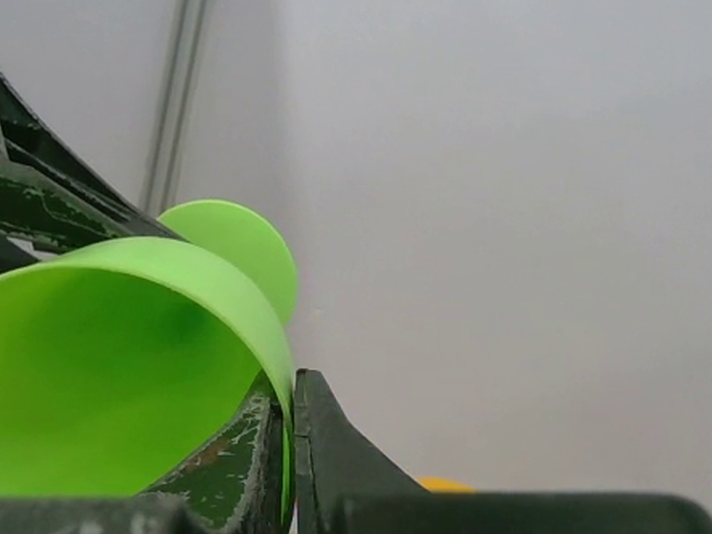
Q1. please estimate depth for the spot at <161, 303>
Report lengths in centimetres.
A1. 18.3 centimetres

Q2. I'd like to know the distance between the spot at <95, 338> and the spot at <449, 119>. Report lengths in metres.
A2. 0.517 metres

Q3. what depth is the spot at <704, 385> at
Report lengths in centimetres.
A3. 53.5 centimetres

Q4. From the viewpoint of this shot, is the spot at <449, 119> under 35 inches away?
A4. yes

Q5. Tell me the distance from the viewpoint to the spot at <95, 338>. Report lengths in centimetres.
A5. 16.5 centimetres

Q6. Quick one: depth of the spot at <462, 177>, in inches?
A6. 24.7 inches

